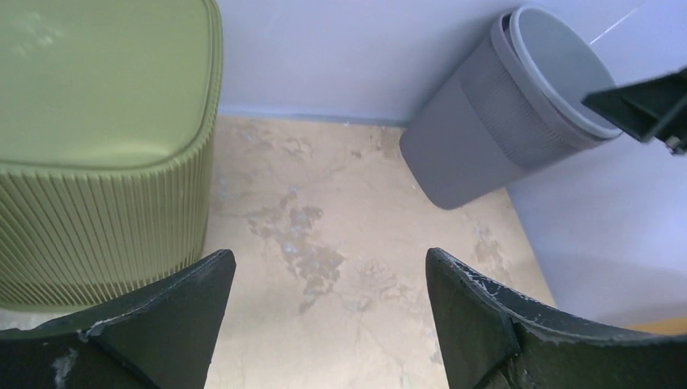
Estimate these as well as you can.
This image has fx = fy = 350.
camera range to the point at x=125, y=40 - 0.218 m
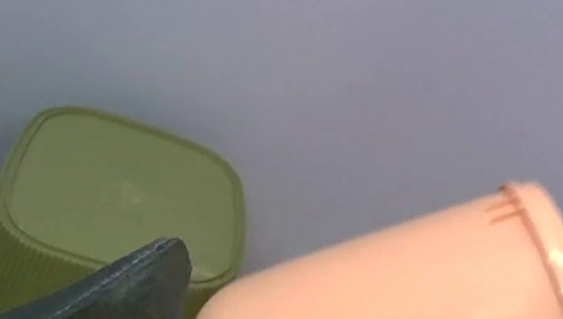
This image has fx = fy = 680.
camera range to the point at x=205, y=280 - 0.571 m
